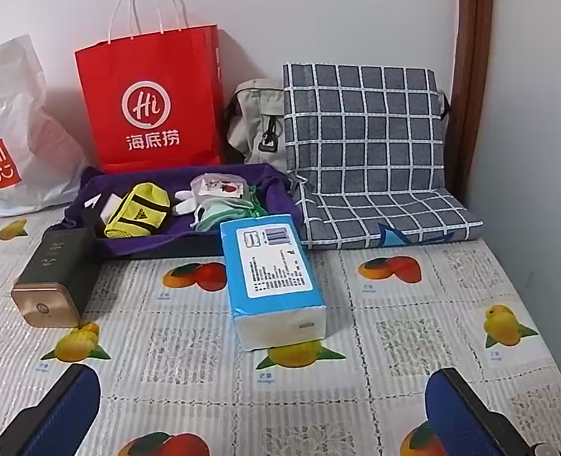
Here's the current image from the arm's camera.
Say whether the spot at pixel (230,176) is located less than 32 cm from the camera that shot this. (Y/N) N
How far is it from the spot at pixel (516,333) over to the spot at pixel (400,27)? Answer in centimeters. 58.5 cm
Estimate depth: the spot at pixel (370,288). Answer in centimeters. 44.8 cm
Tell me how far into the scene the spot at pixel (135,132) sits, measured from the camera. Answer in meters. 0.620 m
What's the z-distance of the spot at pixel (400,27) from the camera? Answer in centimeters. 65.5 cm
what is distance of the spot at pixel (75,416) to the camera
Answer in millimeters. 84 mm
